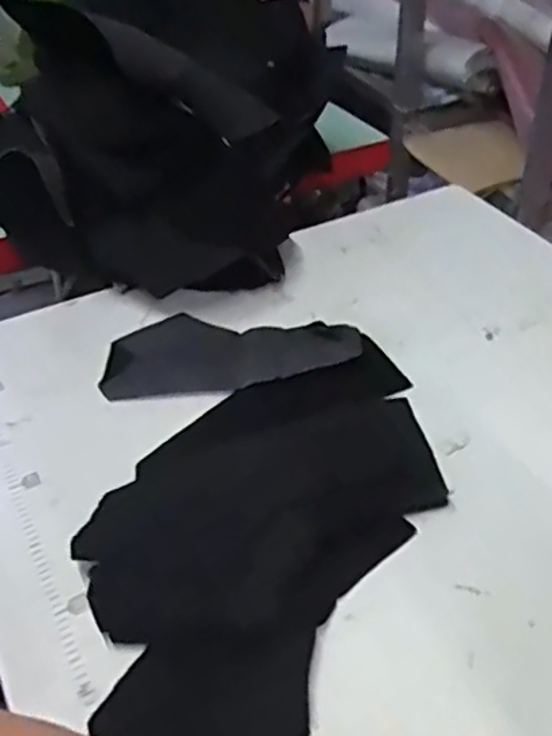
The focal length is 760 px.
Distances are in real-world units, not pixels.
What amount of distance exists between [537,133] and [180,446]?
75.1 centimetres

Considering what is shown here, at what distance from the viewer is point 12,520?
0.462 metres

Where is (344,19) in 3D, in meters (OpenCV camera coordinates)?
(0.137, -0.697, 1.472)

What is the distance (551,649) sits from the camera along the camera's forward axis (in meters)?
0.402

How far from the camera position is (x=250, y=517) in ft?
1.430

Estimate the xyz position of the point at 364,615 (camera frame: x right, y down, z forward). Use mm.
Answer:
(48, 132, 414)

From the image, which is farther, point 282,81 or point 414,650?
point 282,81

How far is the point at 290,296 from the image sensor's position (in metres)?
0.635

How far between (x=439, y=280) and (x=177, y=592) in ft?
1.145

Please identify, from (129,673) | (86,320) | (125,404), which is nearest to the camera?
(129,673)

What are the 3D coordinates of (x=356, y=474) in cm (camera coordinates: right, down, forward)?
(4.9, 6.5, 47.0)

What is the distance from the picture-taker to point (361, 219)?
0.726 metres

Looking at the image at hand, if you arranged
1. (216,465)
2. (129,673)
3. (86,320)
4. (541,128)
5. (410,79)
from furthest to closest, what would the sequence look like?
(410,79) → (541,128) → (86,320) → (216,465) → (129,673)

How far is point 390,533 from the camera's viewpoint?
0.448 m

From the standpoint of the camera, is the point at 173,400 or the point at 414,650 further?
the point at 173,400

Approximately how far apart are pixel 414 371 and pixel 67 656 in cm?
30.2

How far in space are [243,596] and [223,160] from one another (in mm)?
394

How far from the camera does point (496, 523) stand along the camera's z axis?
456 millimetres

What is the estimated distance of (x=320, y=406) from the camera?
50.3 centimetres

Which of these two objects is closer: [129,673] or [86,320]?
[129,673]

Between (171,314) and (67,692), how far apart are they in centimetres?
30.6

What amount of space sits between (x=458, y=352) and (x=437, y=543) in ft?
0.567

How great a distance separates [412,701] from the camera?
1.255 feet
